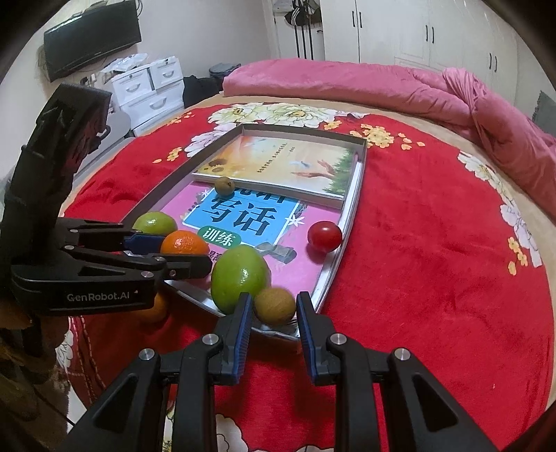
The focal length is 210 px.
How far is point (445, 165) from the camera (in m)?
0.247
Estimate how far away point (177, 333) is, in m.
0.153
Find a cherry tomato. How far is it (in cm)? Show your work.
Location: (323, 236)
Endpoints: (313, 247), (336, 225)
Size in pixels = √((336 − 313)² + (247 − 225)²) = 32 px
True size ≈ 2.7 cm
Distance from the camera = focal length × true size ÷ size in pixels = 210 × 2.7 ÷ 32 = 17.7 cm
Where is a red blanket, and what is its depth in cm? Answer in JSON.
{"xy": [441, 273], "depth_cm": 15.4}
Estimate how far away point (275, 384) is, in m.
0.122
